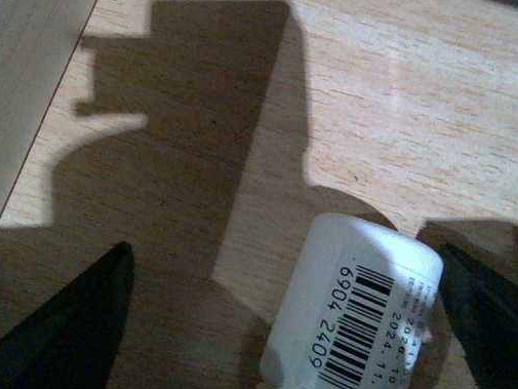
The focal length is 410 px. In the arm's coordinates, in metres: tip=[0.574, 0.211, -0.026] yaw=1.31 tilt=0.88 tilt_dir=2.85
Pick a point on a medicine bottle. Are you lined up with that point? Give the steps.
Medicine bottle: pixel (352, 317)
Where the gripper would land if lowered straight down: (277, 263)
Error right in the picture ≈ 0.013 m
Error up in the picture ≈ -0.013 m
Picture right, in the arm's axes = (cos(yaw), sin(yaw)) = (cos(1.31), sin(1.31)) = (0.258, 0.966)
Picture up, in the arm's axes = (-sin(yaw), cos(yaw)) = (-0.966, 0.258)
Move = error right × picture right + error up × picture up = 0.013 × (0.258, 0.966) + (-0.013) × (-0.966, 0.258) = (0.016, 0.009) m
New position = tip + move = (0.574, 0.211) + (0.016, 0.009) = (0.590, 0.220) m
Length of the move = √(0.016² + 0.009²) = 0.018 m
Lined up (within 0.02 m)? 0.018 < 0.02, so yes
